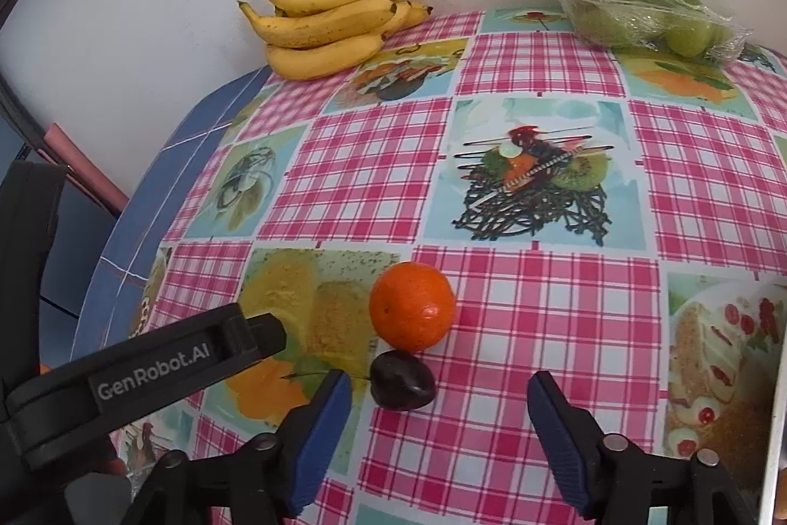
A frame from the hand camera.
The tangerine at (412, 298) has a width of 4 cm.
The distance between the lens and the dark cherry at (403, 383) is 13 cm.
